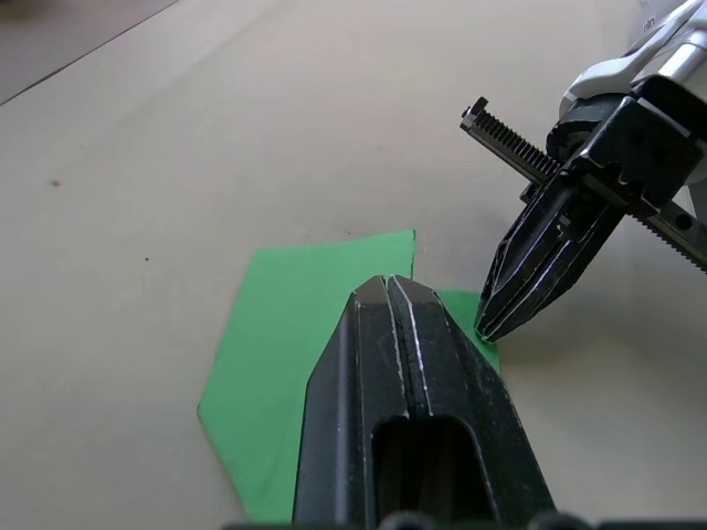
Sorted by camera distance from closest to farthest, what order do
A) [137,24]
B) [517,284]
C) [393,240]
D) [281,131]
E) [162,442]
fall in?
1. [162,442]
2. [517,284]
3. [393,240]
4. [281,131]
5. [137,24]

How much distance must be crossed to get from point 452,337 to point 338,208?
165mm

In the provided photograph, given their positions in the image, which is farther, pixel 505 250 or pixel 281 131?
pixel 281 131

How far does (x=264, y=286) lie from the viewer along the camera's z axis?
0.619ft

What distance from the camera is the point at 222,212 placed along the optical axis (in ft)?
0.697

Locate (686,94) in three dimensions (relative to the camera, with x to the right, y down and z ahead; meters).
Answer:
(0.117, -0.059, 0.151)

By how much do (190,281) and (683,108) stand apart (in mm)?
200

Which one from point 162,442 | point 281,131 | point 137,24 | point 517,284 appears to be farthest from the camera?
point 137,24

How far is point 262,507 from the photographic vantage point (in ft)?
0.446

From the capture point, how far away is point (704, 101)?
0.151 m

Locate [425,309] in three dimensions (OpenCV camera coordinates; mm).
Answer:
(12, 8, 72)

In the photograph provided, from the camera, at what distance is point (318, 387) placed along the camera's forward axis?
0.220 ft

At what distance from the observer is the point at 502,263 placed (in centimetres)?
17.9

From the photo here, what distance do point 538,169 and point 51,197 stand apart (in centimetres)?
22.2

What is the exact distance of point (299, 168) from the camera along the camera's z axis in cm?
24.2

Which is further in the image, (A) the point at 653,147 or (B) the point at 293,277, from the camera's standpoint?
(B) the point at 293,277

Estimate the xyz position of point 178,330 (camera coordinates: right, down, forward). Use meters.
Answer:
(-0.069, 0.026, 0.170)

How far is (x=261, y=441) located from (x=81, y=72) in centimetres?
25.4

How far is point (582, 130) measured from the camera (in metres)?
0.177

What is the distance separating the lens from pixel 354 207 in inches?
9.04

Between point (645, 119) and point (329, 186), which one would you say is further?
point (329, 186)

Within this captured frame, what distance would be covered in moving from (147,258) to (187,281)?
22mm

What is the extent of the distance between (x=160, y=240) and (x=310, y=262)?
69 mm
